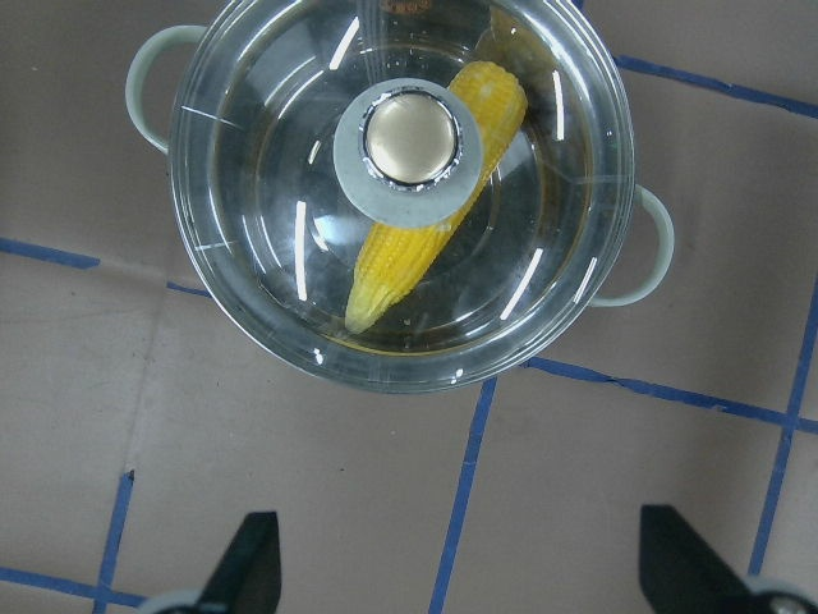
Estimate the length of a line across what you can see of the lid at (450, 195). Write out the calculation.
True span ≈ 24.1 cm
Edge pixels: (174, 195), (632, 195)
Span in the image = 632 - 174 = 458 px
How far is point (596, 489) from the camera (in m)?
0.450
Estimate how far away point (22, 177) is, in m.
0.428
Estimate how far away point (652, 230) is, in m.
0.449
